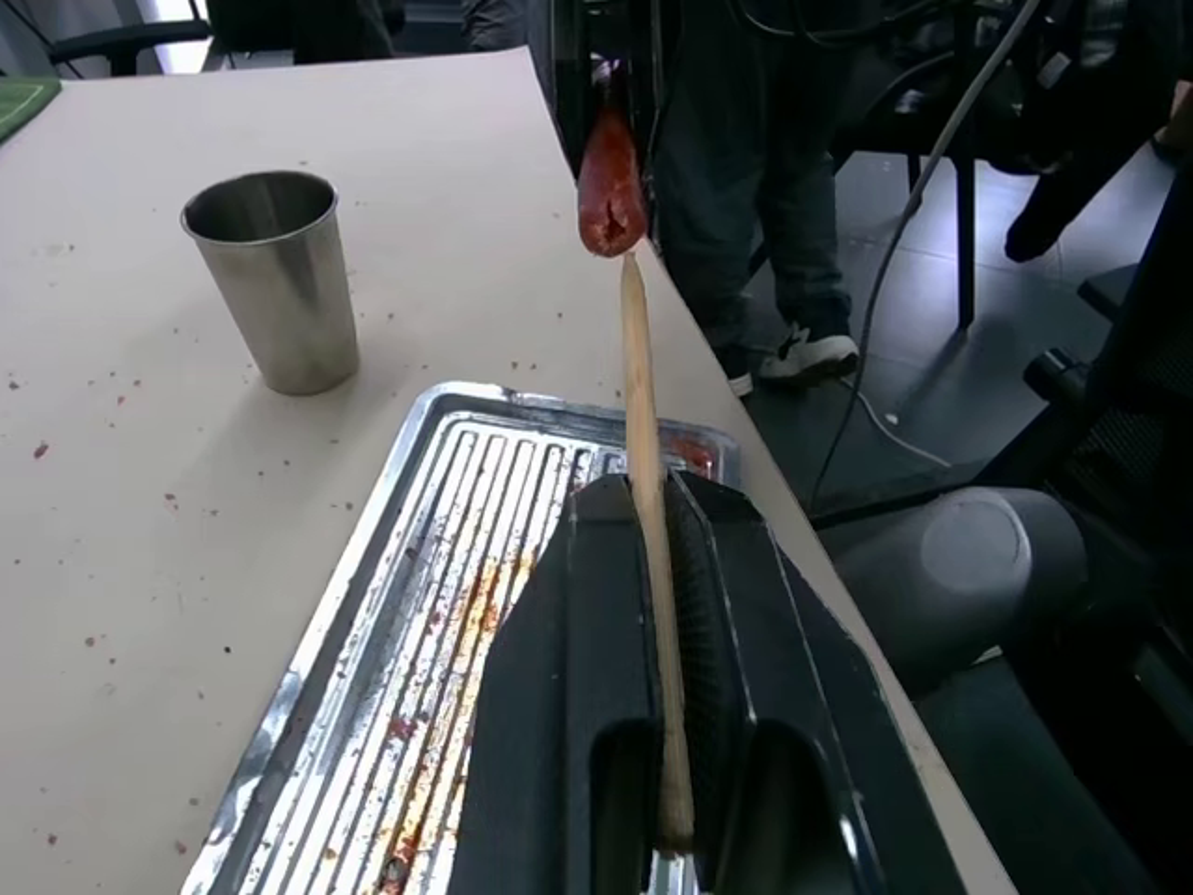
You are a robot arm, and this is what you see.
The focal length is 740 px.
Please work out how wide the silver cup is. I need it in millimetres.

52 millimeters

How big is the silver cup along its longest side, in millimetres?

93 millimeters

